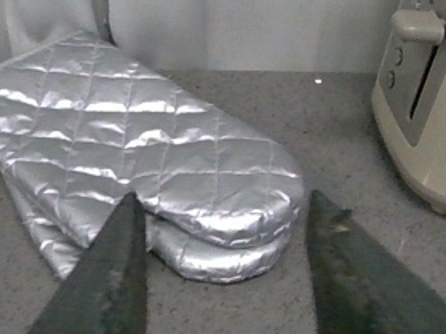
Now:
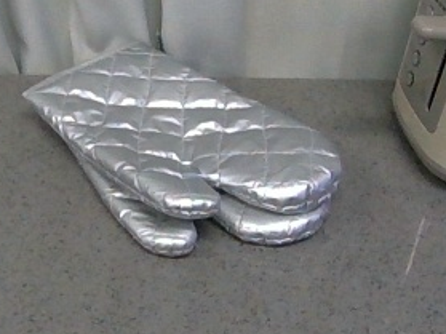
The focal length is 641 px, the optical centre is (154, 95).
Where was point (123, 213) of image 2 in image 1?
[45, 244]
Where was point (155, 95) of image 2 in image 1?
[96, 96]
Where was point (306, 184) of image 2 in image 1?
[259, 214]
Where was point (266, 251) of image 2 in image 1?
[212, 290]
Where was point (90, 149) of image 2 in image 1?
[10, 165]
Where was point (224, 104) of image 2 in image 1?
[174, 108]
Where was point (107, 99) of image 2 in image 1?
[40, 101]
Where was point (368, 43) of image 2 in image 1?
[346, 33]
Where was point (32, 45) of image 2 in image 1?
out of view
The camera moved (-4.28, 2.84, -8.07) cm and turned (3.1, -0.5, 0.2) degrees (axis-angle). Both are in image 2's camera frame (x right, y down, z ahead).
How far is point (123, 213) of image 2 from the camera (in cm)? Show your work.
In image 1: (45, 244)
Lens distortion: small
With the camera's turn undone = (45, 244) rotated by (-3.1, 0.5, -0.2) degrees = (50, 281)
Disparity in x = 50 - 123 = -73 px
Pixels from centre = 50 - 154 = -104 px
Depth = (focal length · move right - pixels from centre · move ahead) / disparity = (641 · (-4.28) - (-104) · (-8.07)) / (-73) = (-2743.48 - 839.28) / (-73) = -3582.76 / (-73) = 49.1 cm
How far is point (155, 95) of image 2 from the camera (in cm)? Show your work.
In image 1: (96, 96)
Lens distortion: small
With the camera's turn undone = (96, 96) rotated by (-3.1, 0.5, -0.2) degrees = (102, 131)
Disparity in x = 102 - 155 = -53 px
Pixels from centre = 102 - 154 = -52 px
Depth = (focal length · move right - pixels from centre · move ahead) / disparity = (641 · (-4.28) - (-52) · (-8.07)) / (-53) = (-2743.48 - 419.64) / (-53) = -3163.12 / (-53) = 59.7 cm
